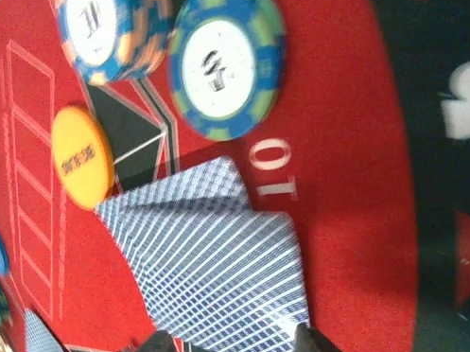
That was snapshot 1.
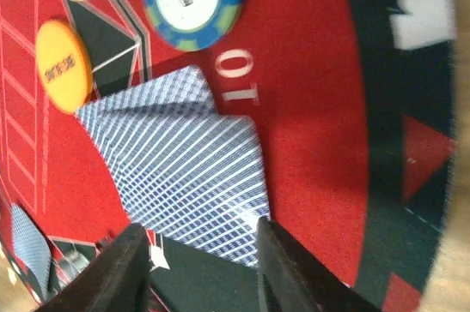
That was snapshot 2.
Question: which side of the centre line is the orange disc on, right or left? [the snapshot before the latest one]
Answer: Left

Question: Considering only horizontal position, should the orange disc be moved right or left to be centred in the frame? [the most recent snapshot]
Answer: Right

